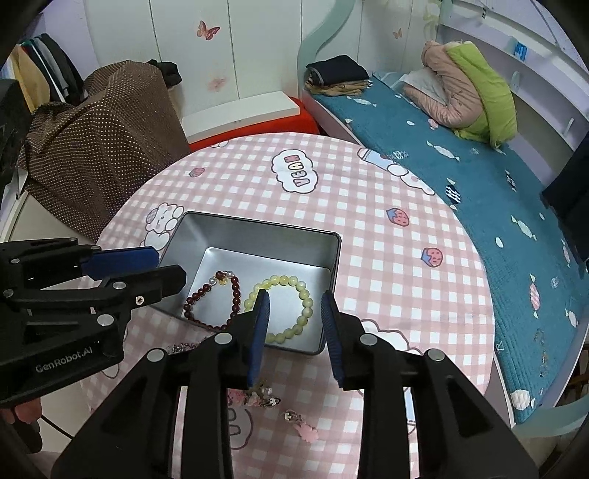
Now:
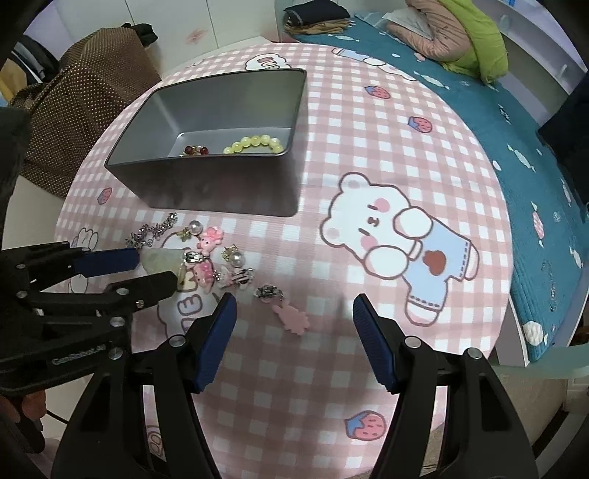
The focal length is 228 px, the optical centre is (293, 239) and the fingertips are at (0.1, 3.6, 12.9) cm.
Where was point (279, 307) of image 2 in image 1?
[298, 426]
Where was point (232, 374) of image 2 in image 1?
[257, 461]
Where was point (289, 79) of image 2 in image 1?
[322, 239]
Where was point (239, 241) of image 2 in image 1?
[268, 374]
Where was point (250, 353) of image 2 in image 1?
[272, 450]
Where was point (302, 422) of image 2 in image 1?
out of view
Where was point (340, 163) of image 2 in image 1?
[356, 309]
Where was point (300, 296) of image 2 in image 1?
[314, 418]
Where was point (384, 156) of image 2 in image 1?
[395, 301]
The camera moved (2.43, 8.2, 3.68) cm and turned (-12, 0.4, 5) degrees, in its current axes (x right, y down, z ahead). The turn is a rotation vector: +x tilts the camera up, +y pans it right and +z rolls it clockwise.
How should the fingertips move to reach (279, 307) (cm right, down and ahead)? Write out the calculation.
In image 1: (298, 426)
Lens distortion: too large to triangulate
Depth by eye ~ 14.6 cm
Right of the camera = (x - centre x) * depth / focal length = (279 - 293) * 14.6 / 228 = -0.9 cm
Down from the camera = (y - centre y) * depth / focal length = (307 - 239) * 14.6 / 228 = 4.4 cm
From the fingertips = (right, down, depth) - fingertips = (-0.9, 4.4, 14.6) - (0.1, 3.6, 12.9) = (-1.0, 0.8, 1.7) cm
Is that point where the fingertips would close? maybe
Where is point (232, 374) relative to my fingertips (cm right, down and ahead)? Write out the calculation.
In image 1: (257, 461)
Lens distortion: large, but it has little effect on this depth
With the camera's turn undone = (257, 461) rotated by (12, -0.4, -5) degrees = (276, 385)
Disparity in x = 276 - 232 = 44 px
Pixels from centre = 276 - 293 = -17 px
Depth = (focal length * move right - pixels from centre * move ahead) / disparity = (228 * 2.43 - (-17) * 3.68) / 44 = (554.04 - (-62.56)) / 44 = 616.6 / 44 = 14.0 cm
Right of the camera ~ -4.5 cm
Down from the camera ~ 9.8 cm
From the fingertips = (right, down, depth) - fingertips = (-4.5, 9.8, 14.0) - (0.1, 3.6, 12.9) = (-4.6, 6.2, 1.1) cm
Is that point where the fingertips would close? no
